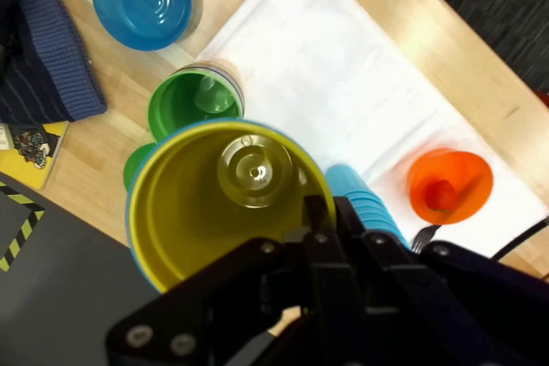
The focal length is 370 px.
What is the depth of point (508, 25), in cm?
138.3
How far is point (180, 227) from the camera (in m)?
0.207
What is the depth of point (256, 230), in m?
0.247
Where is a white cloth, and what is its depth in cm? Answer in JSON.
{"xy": [335, 89], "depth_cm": 53.8}
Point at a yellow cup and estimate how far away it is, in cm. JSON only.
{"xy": [188, 224], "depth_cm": 21.5}
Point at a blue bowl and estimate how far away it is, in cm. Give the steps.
Location: (146, 23)
Opposite edges: (103, 25), (187, 25)
Span in the image = 187 − 103 = 84 px
Real span ≈ 10.9 cm
Depth = focal length × real span / span in the image = 370 × 10.9 / 84 = 48.0 cm
